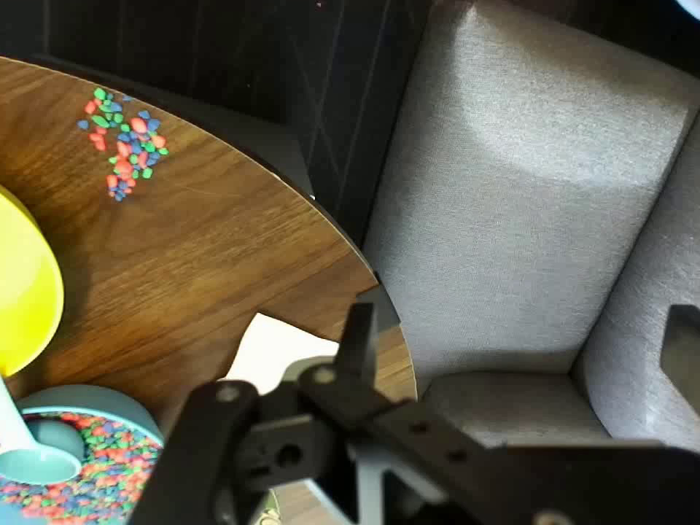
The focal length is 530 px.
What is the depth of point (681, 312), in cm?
15.0
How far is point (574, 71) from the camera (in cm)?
114.5
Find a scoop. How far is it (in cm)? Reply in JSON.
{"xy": [36, 456], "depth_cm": 42.1}
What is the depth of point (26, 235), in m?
0.392
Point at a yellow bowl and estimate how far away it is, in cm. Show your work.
Location: (7, 300)
Opposite edges: (5, 189), (5, 375)
Span in pixels = 375 - 189 = 186 px
Physical span ≈ 12.9 cm
Distance = focal length * physical span / span in pixels = 530 * 12.9 / 186 = 36.8 cm
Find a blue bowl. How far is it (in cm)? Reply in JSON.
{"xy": [117, 407], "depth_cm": 43.1}
